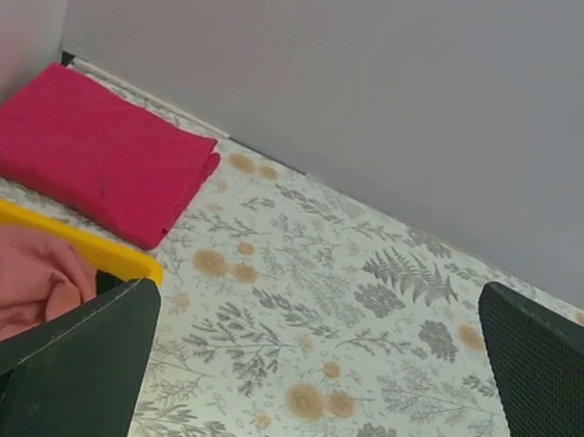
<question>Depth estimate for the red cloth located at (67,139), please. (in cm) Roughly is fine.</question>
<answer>60 cm.</answer>
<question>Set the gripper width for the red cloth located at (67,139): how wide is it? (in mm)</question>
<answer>I'd put it at 226 mm.</answer>
